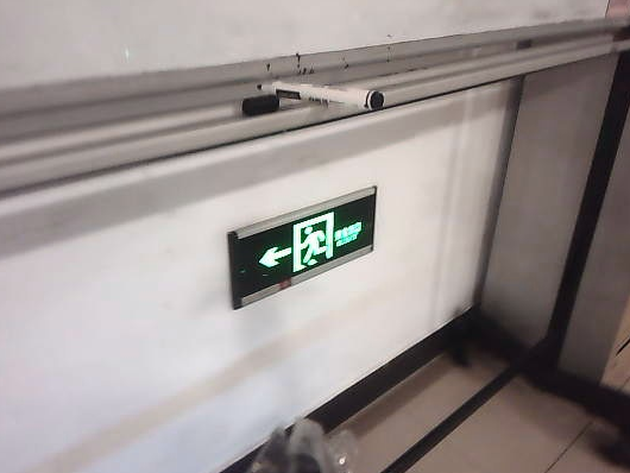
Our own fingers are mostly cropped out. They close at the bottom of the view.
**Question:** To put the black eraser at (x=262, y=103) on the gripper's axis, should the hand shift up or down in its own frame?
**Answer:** Move down.

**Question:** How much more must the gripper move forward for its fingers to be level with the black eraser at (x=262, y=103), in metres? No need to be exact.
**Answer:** That'd be 0.42 metres.

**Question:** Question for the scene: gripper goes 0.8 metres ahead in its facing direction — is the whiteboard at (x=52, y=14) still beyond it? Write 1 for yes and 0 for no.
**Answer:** 0

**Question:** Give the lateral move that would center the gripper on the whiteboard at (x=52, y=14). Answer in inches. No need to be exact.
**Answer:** From here, 8 inches to the left.

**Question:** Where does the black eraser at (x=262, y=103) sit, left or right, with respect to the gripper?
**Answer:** That's left.

